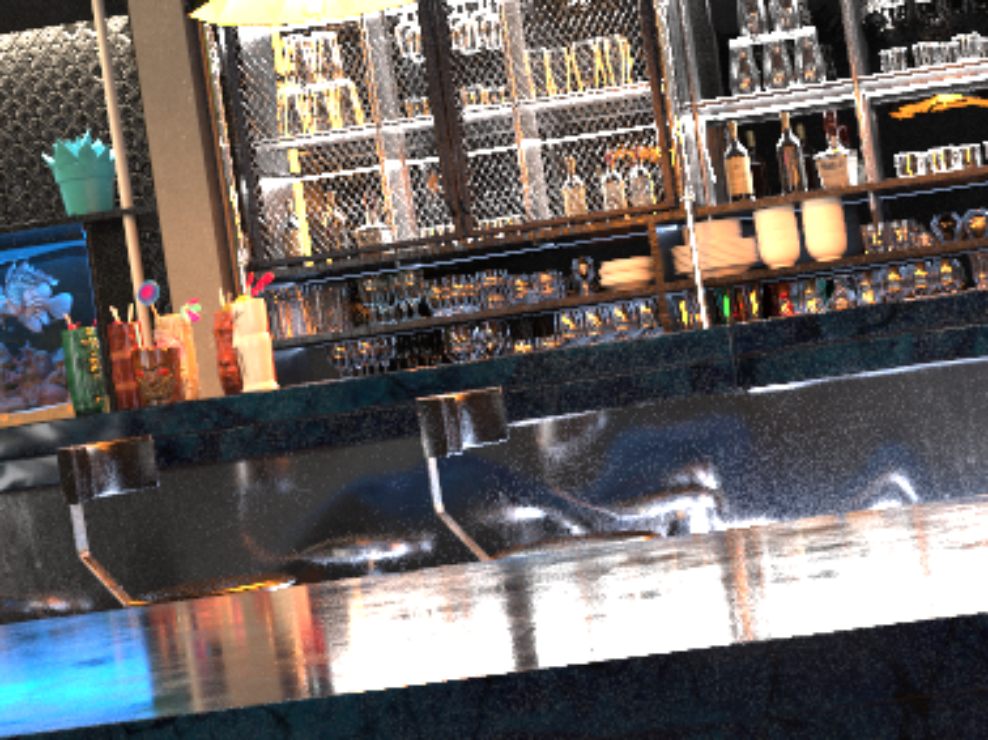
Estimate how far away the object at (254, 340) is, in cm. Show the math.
Edge pixels: (251, 282), (256, 391)
Actual size: about 25.5 cm
Apparent size = sqrt((256 - 251)^2 + (391 - 282)^2) = 109 px
Focal length: about 2320 px
Depth = focal length * actual size / apparent size = 2320 * 25.5 / 109 = 542.8 cm
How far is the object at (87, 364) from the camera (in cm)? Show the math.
Edge pixels: (78, 323), (89, 414)
Actual size: about 20.9 cm
Apparent size = sqrt((89 - 78)^2 + (414 - 323)^2) = 92 px
Depth = focal length * actual size / apparent size = 2320 * 20.9 / 92 = 527.0 cm
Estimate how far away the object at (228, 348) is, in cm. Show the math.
Edge pixels: (222, 300), (235, 395)
Actual size: about 22.8 cm
Apparent size = sqrt((235 - 222)^2 + (395 - 300)^2) = 96 px
Depth = focal length * actual size / apparent size = 2320 * 22.8 / 96 = 551.0 cm
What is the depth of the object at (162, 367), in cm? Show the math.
Edge pixels: (158, 328), (162, 404)
Actual size: about 17.3 cm
Apparent size = sqrt((162 - 158)^2 + (404 - 328)^2) = 76 px
Depth = focal length * actual size / apparent size = 2320 * 17.3 / 76 = 528.1 cm
